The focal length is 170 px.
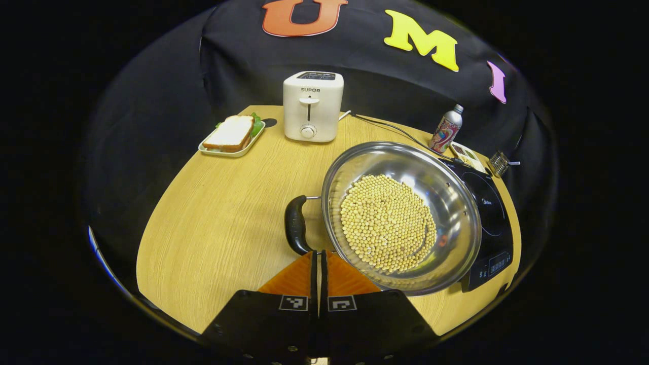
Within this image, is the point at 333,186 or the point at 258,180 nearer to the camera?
the point at 333,186

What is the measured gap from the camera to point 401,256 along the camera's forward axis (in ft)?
0.61

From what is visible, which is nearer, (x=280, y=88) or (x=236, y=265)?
(x=236, y=265)

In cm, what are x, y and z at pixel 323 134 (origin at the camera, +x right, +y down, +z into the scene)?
(0.1, -11.9, 31.6)

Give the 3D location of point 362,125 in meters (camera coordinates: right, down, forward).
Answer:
(0.112, -0.194, 0.424)

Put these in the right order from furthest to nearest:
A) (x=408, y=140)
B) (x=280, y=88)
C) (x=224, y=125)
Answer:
(x=280, y=88), (x=408, y=140), (x=224, y=125)

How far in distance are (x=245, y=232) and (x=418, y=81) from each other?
72.3 cm

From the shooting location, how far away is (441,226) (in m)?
0.21

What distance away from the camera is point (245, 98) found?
18.77 inches

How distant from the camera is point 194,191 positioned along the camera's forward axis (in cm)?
23.0

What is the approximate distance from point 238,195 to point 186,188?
0.12 metres

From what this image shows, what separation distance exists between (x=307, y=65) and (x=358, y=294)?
2.049ft

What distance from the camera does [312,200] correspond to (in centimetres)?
24.8

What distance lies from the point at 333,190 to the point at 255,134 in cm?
24.4

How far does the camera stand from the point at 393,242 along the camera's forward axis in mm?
202

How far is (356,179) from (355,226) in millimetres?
86

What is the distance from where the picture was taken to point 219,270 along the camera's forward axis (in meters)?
0.16

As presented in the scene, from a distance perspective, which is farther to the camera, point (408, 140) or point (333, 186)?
point (408, 140)

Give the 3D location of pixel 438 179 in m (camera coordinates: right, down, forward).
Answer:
(0.207, -0.014, 0.239)

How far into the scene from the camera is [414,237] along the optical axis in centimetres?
20.7

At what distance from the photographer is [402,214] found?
0.23 metres

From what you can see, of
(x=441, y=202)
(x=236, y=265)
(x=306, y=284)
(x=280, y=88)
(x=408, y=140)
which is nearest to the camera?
(x=306, y=284)

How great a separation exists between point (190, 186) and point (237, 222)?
143 millimetres
